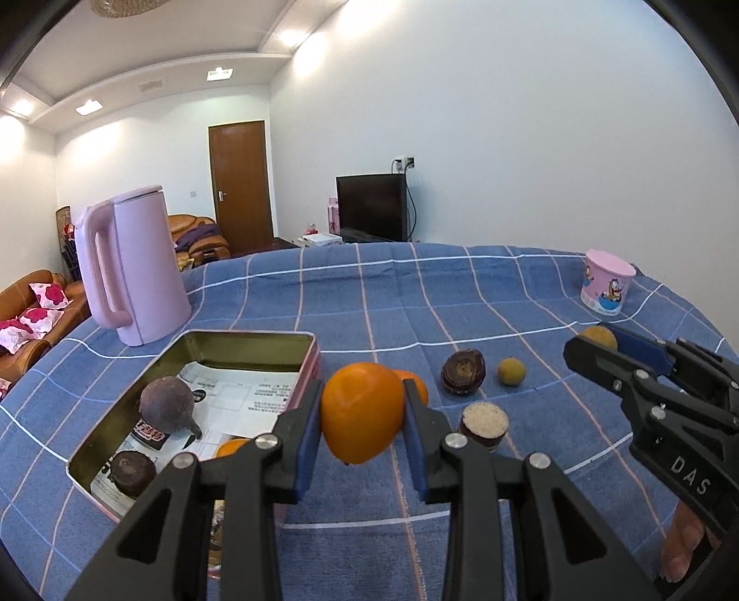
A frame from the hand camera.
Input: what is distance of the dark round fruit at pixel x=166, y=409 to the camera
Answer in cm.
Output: Close to 16.8 cm.
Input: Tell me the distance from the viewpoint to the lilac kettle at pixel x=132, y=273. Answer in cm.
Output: It's about 28.1 cm away.
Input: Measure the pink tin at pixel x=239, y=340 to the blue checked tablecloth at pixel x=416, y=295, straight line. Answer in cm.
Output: Around 25.1 cm, point to point.
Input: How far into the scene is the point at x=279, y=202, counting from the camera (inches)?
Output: Around 151.6 in.
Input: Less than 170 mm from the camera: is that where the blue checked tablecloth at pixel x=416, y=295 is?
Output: no
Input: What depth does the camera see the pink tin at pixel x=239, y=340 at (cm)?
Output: Roughly 25.3 cm from the viewpoint.
